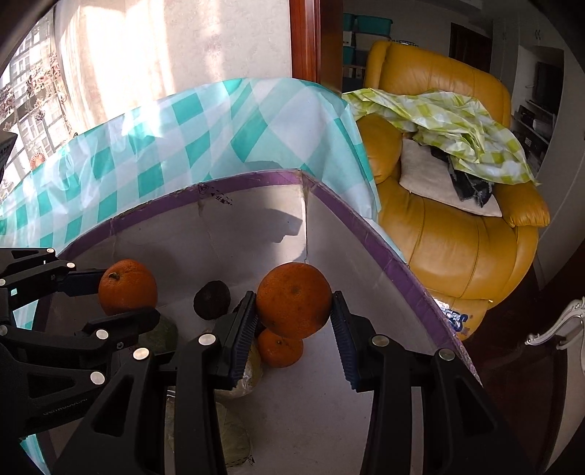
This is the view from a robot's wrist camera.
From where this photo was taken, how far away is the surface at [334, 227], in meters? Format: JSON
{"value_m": 0.151}

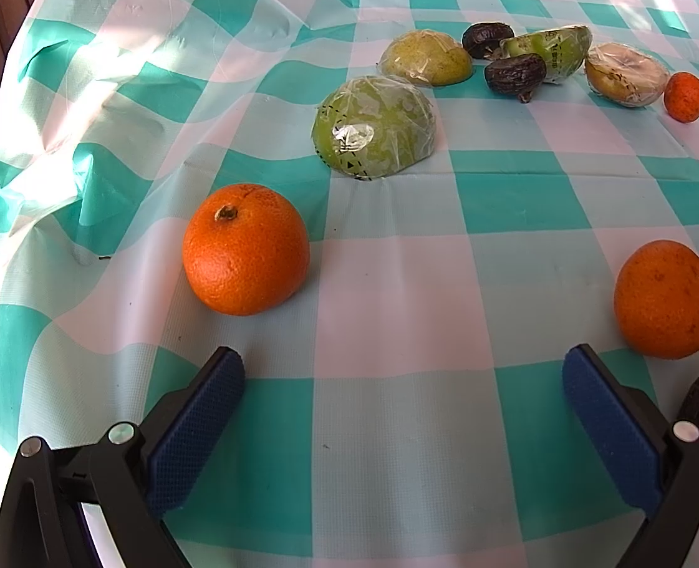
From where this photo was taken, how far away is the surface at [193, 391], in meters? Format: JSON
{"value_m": 0.091}

